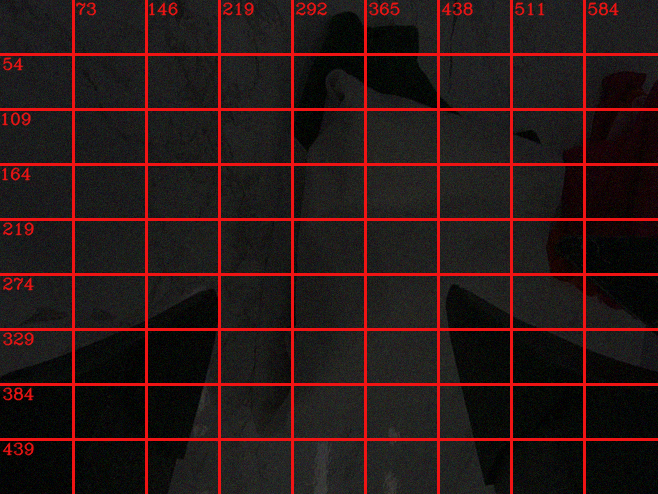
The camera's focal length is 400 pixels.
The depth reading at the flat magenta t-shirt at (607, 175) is 391 millimeters.
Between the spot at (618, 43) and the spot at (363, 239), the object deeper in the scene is the spot at (618, 43).
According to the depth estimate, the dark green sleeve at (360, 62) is 201 millimeters from the camera.
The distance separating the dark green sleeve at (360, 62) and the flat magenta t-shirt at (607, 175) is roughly 318 millimeters.
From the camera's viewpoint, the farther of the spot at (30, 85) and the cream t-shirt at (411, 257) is the cream t-shirt at (411, 257).
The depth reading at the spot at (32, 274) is 155 millimeters.
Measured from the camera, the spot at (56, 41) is 149 millimeters away.
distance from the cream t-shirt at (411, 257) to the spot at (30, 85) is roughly 181 millimeters
